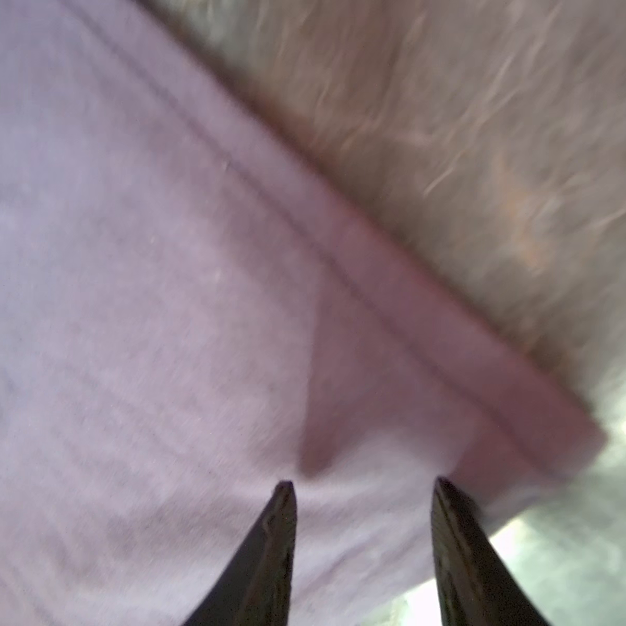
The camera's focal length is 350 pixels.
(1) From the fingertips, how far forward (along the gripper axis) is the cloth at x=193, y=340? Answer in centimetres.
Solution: 3.8 cm
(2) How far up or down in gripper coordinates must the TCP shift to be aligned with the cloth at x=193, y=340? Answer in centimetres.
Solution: up 2.6 cm
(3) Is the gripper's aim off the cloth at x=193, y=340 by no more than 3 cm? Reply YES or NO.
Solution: NO
